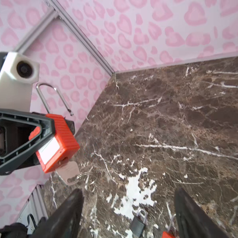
[INFO] the padlock at pixel (59, 142) left/right of gripper: left
[INFO] sideways move to the silver key at pixel (70, 170): left by 58 millimetres
[INFO] end effector to the padlock at pixel (59, 142) axial: 47 millimetres
[INFO] depth reading for the silver key at pixel (70, 170): 140 millimetres
